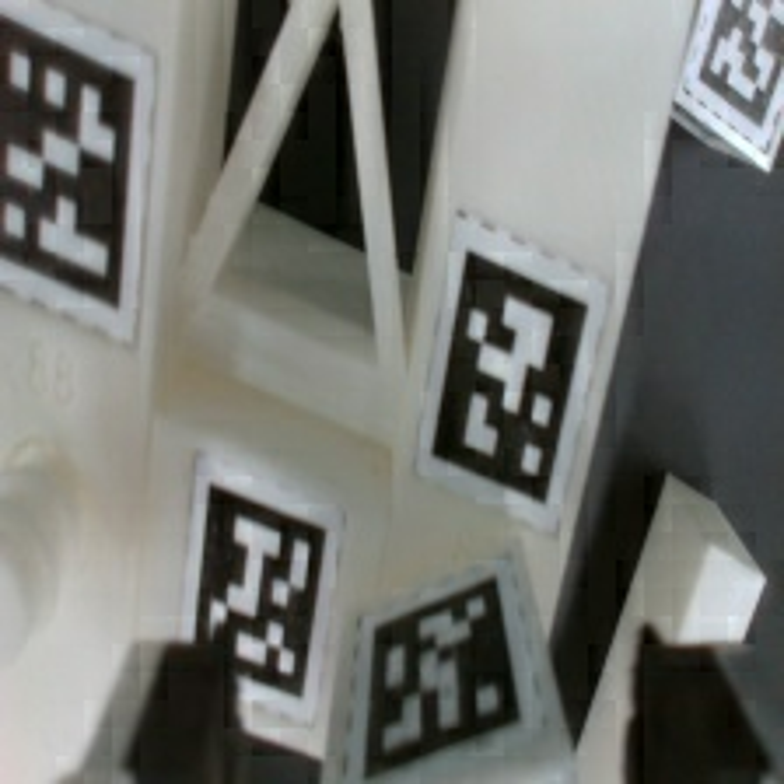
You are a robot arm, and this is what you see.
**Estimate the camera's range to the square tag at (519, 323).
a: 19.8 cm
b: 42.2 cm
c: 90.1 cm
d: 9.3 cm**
d

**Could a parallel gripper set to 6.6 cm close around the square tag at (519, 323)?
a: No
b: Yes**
b

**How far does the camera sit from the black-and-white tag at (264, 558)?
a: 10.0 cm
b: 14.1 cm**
a

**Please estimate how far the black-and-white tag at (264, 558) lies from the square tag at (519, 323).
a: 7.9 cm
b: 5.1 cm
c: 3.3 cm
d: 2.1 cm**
b

